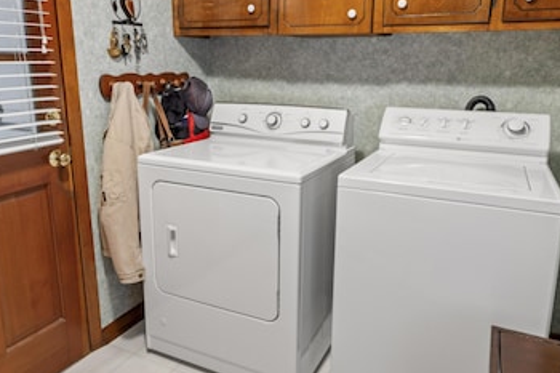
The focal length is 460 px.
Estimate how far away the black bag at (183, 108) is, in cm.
240.4
